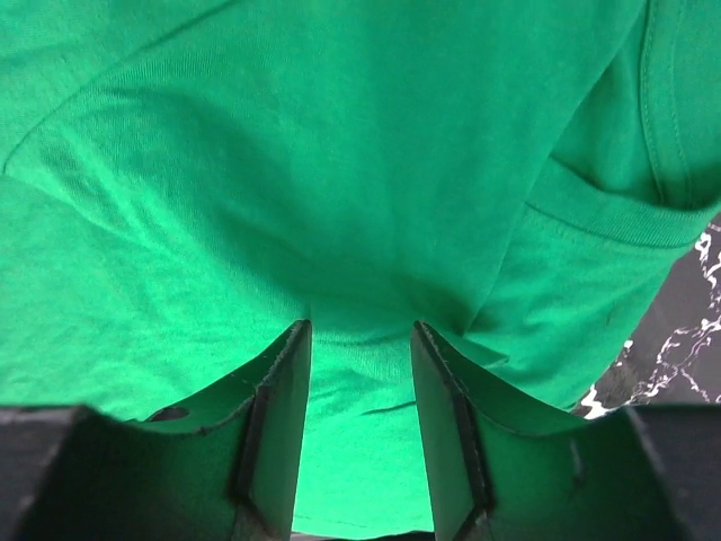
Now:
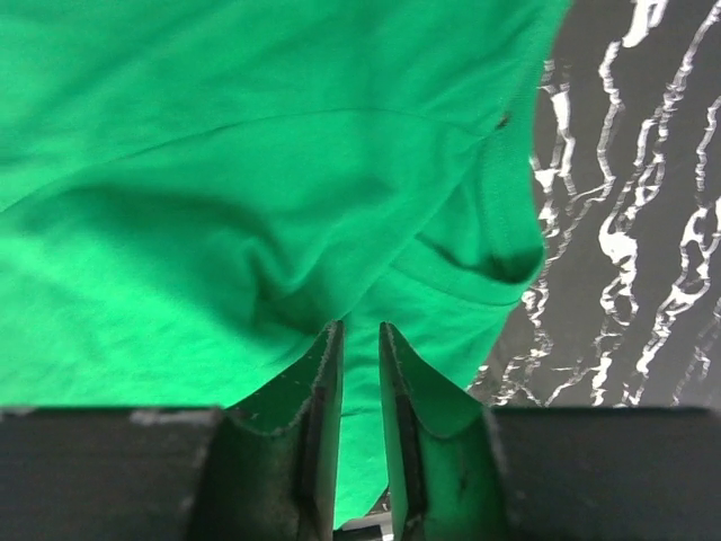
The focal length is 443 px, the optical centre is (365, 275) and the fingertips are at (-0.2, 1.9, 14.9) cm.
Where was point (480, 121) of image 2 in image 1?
out of view
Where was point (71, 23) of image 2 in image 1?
out of view
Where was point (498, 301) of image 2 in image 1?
[661, 242]
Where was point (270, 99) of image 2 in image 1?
out of view
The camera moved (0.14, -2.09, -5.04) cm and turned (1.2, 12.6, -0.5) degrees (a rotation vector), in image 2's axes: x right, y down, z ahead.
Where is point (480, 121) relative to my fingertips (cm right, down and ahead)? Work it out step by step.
Same point in image 1: out of view, so can't triangulate
Depth by eye ≈ 17.1 cm
Right of the camera = (x − centre x) × depth / focal length = (480 − 365) × 17.1 / 443 = 4.4 cm
Down from the camera = (y − centre y) × depth / focal length = (121 − 275) × 17.1 / 443 = -5.9 cm
Offset = (right, down, depth) − fingertips = (4.4, -5.9, 17.1) − (-0.2, 1.9, 14.9) = (4.6, -7.8, 2.2) cm
Between the fingers? no
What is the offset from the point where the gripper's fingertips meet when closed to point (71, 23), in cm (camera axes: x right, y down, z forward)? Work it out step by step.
Same point in image 1: out of view, so can't triangulate
Depth by eye ≈ 13.5 cm
Right of the camera ≈ -9.1 cm
Down from the camera ≈ -7.8 cm
Offset = (right, down, depth) − fingertips = (-9.1, -7.8, 13.5) − (-0.2, 1.9, 14.9) = (-8.9, -9.7, -1.4) cm
Between the fingers? no
